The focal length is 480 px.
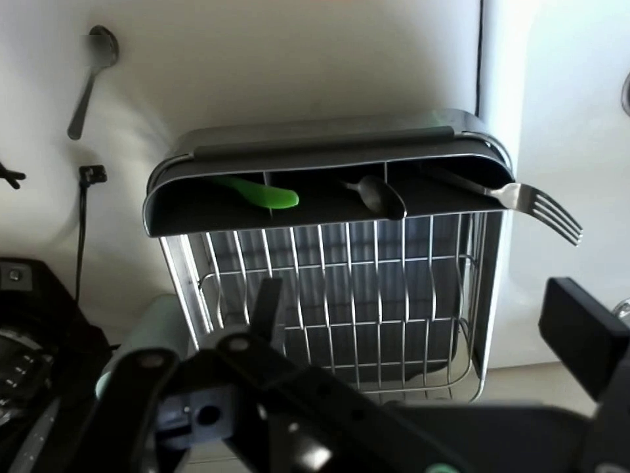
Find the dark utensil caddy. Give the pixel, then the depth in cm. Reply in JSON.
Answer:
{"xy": [321, 141], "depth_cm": 39.5}

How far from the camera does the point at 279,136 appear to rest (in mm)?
419

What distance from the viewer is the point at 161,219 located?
16.12 inches

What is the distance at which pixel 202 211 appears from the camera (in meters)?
0.417

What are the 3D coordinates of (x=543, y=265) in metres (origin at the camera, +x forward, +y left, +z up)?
(0.836, -0.399, -0.051)

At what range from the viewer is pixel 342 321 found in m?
0.592

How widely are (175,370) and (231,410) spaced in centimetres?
1.9

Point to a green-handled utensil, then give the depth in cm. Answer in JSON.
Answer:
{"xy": [268, 194], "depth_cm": 38.4}

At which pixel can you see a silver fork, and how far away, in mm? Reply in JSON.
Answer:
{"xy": [518, 195], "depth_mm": 379}

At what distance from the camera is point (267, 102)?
49.8cm

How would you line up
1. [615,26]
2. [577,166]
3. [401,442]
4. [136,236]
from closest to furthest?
1. [401,442]
2. [136,236]
3. [615,26]
4. [577,166]

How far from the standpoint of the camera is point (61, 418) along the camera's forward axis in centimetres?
58.3

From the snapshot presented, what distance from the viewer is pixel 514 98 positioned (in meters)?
0.484

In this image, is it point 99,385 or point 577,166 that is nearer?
point 99,385

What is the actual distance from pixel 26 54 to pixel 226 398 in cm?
49.1

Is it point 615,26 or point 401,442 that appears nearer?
point 401,442

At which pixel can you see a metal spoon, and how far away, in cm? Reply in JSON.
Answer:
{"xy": [378, 195], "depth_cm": 39.2}

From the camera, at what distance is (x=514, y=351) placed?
3.102 ft

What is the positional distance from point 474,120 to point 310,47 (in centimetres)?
17.2

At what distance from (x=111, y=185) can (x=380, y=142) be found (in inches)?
12.76

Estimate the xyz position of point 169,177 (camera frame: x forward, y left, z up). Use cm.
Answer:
(37.9, 11.3, 4.6)
